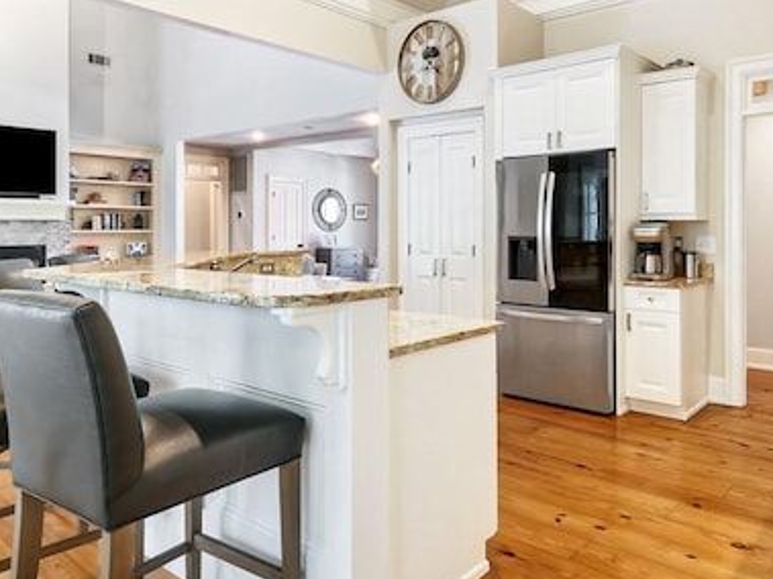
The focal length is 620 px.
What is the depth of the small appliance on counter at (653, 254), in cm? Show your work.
Endpoints: (652, 221), (652, 280)
Physical size ≈ 39.5 cm
Size in the image = 280 - 221 = 59 px
Distance = focal length * physical size / size in the image = 620 * 39.5 / 59 = 415.1 cm
